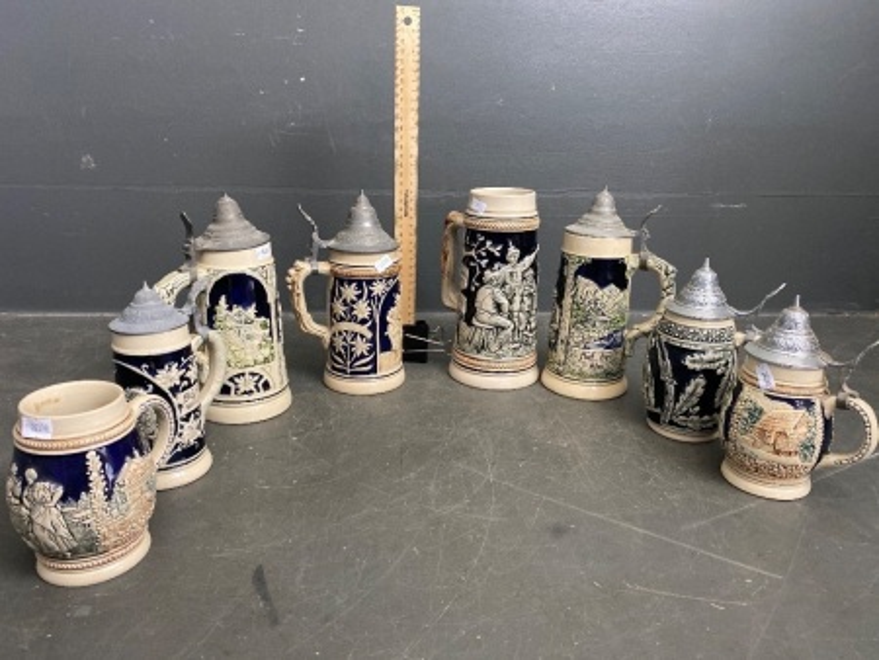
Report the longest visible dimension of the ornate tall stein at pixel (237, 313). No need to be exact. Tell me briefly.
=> About 0.19 m, I think.
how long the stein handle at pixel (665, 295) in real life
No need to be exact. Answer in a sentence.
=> I'd put the stein handle at pixel (665, 295) at 0.09 m.
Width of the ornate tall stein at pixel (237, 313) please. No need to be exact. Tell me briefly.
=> Maybe 0.10 m.
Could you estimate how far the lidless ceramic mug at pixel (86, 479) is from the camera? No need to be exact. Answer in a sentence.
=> The lidless ceramic mug at pixel (86, 479) sits about 0.72 m away.
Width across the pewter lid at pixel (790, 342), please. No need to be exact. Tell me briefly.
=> Something like 0.06 m.
